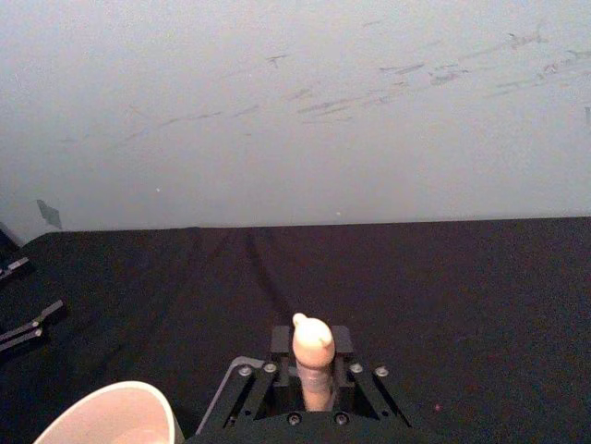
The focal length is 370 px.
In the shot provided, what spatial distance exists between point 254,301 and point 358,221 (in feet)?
0.56

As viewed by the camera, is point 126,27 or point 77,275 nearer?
point 126,27

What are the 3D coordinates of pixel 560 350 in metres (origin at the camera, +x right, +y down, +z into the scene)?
(0.201, 0.096, 0.271)

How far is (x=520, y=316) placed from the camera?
0.991 ft

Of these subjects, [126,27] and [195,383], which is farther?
[126,27]

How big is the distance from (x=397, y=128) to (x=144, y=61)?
30.3 cm

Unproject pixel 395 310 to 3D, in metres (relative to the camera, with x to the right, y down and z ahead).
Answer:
(0.098, 0.084, 0.347)

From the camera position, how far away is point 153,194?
1.915 ft

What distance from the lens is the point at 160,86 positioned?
0.44m

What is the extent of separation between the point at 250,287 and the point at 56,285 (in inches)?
14.61

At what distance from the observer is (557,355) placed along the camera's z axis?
0.883 ft

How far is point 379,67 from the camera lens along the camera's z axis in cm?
34.4

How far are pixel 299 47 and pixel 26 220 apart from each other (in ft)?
2.46

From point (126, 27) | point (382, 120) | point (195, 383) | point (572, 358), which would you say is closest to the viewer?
point (572, 358)

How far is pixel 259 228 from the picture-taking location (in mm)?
528

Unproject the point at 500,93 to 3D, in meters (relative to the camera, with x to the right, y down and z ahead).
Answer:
(0.186, -0.116, 0.325)

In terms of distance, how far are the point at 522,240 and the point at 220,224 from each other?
15.93 inches

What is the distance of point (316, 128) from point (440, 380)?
277 mm

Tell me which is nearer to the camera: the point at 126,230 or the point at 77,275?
the point at 77,275

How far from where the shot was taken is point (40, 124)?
564 mm

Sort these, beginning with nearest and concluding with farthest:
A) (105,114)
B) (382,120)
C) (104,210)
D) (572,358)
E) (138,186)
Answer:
(572,358)
(382,120)
(105,114)
(138,186)
(104,210)

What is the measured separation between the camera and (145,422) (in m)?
0.30

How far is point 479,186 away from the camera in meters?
0.39
